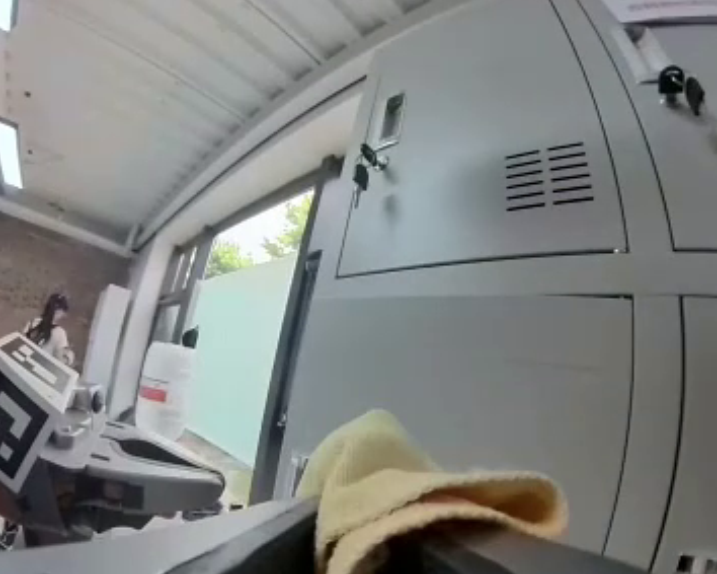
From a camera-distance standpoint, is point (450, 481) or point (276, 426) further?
point (276, 426)

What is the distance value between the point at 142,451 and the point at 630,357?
0.355 metres

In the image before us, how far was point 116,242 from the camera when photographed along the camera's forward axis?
145.23 inches

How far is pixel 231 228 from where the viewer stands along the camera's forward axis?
2.665 meters

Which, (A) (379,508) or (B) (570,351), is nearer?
(A) (379,508)

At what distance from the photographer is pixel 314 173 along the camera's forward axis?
77.84 inches

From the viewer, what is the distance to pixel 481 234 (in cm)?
24.4

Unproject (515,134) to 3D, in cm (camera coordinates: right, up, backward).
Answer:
(14.2, 14.2, -25.8)

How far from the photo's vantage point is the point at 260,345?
5.785 feet

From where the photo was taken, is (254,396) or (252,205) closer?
(254,396)

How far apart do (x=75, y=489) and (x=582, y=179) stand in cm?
41.4

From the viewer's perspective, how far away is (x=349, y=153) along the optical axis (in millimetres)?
411

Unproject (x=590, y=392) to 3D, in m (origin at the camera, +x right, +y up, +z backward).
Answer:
(0.139, -0.057, -0.151)

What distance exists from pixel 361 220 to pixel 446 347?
0.598ft

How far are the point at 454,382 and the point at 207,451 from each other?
222.9 cm

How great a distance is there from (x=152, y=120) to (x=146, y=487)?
273.4 centimetres

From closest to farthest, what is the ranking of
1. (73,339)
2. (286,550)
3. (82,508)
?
(286,550) → (82,508) → (73,339)

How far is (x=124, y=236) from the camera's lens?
3.800 metres

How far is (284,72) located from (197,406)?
236.3 centimetres

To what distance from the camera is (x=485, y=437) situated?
17.6 centimetres

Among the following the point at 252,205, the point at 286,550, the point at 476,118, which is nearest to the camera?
the point at 286,550

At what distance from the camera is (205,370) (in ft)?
7.006

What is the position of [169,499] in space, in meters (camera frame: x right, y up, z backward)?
(-0.135, -0.145, -0.159)
